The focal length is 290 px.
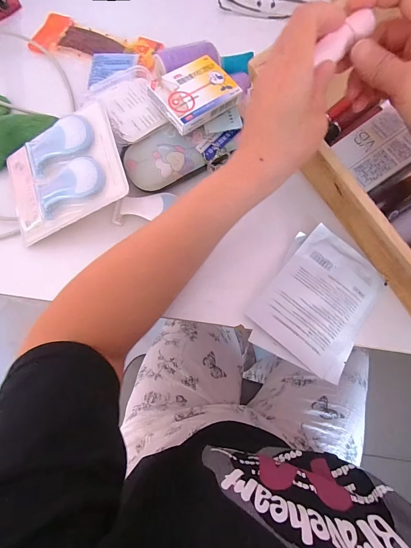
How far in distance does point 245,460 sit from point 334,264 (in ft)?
0.68

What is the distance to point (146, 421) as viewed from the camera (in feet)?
1.43

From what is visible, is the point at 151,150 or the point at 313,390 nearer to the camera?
the point at 151,150

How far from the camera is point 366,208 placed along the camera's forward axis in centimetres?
25.5

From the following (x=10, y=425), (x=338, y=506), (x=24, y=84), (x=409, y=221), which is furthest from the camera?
(x=24, y=84)

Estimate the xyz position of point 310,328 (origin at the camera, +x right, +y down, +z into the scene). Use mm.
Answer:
(103, 54, 282)

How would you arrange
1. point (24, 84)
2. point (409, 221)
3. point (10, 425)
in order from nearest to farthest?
point (10, 425) → point (409, 221) → point (24, 84)

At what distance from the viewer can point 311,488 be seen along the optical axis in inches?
9.07

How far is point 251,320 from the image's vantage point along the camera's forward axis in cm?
28.8

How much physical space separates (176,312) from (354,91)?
0.27 meters

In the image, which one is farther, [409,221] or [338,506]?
[409,221]

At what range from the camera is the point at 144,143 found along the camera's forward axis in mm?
305

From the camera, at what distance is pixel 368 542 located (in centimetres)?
19.1

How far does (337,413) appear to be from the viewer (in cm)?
48.5

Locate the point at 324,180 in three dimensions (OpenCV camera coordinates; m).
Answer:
(0.122, -0.096, 0.294)

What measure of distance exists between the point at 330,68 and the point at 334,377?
0.893 feet

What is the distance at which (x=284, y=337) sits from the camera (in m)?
0.28

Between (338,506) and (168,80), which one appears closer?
(338,506)

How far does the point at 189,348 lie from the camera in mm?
508

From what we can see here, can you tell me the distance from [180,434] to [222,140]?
372 mm

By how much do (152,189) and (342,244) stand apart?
21.3cm

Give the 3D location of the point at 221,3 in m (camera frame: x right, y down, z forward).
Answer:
(0.022, -0.379, 0.402)

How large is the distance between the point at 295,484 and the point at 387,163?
12.03 inches
